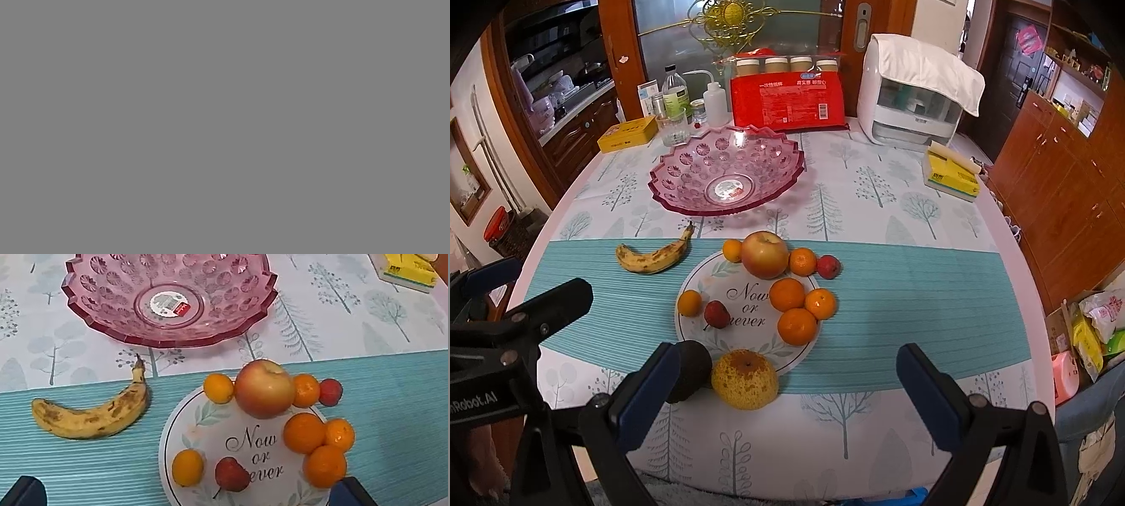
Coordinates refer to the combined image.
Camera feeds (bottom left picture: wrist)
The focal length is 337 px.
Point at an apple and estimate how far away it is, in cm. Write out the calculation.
Pixel: (264, 389)
Endpoints: (242, 369), (285, 411)
Span in pixels = √((285 - 242)² + (411 - 369)²) = 60 px
Physical span ≈ 6.3 cm
Depth = focal length · physical span / span in pixels = 337 · 6.3 / 60 = 35.4 cm
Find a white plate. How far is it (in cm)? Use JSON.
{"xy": [230, 451], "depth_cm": 35.2}
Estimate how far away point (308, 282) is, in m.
0.524
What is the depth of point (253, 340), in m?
0.441
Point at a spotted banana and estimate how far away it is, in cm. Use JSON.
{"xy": [92, 423], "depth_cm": 33.0}
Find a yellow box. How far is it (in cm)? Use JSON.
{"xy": [402, 259], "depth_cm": 51.5}
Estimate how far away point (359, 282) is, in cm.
54.2
